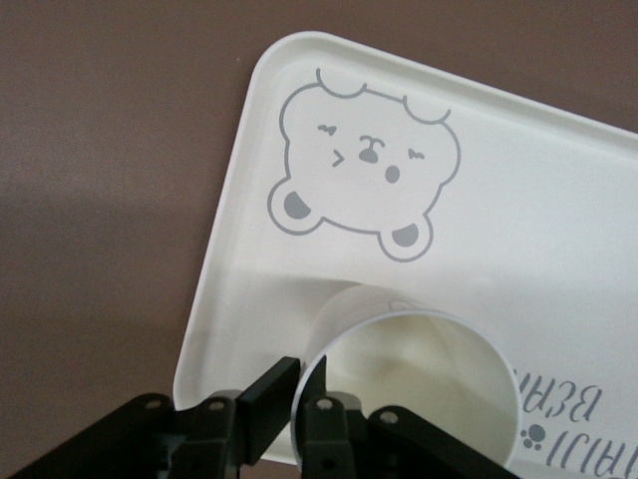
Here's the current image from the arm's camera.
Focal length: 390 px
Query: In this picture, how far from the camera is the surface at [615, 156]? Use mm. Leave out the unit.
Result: 229
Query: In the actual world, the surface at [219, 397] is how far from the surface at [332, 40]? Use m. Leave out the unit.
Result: 0.175
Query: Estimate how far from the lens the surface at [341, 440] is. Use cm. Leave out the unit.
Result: 9.5
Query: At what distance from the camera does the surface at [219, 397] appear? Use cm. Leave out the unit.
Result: 11.8
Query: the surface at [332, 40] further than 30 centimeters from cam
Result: No.
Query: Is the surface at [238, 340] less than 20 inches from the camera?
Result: Yes.
